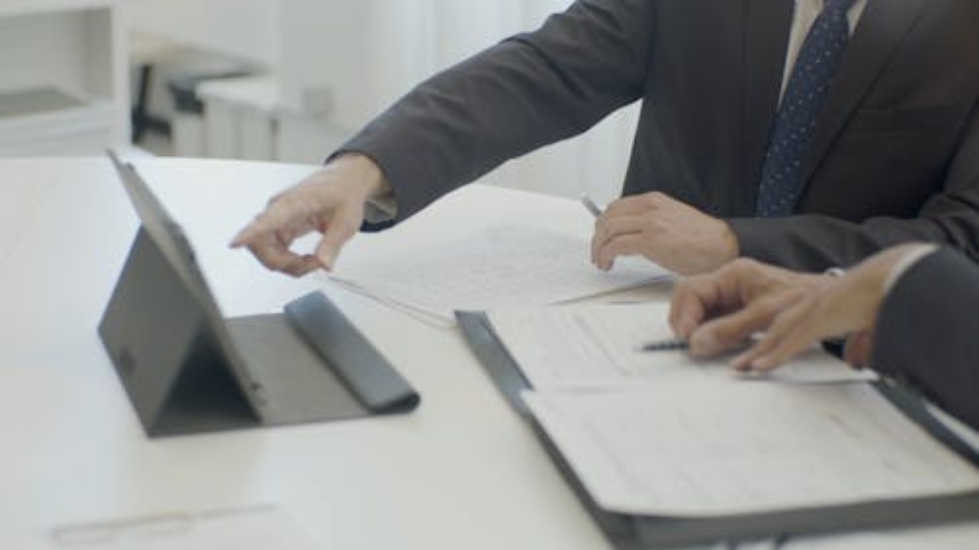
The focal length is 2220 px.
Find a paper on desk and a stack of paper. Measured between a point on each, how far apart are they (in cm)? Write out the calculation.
Paper on desk: pixel (621, 355), depth ≈ 165.4 cm
Stack of paper: pixel (492, 273), depth ≈ 184.2 cm
Offset across the image ≈ 11.4 cm
Depth offset = 184.2 − 165.4 = 18.8 cm
Total distance = √(offset across the image² + depth offset²) = √(11.4² + 18.8²) = 22.0 cm
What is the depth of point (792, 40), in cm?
196.8
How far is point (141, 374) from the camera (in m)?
1.585
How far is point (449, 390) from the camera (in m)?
1.624
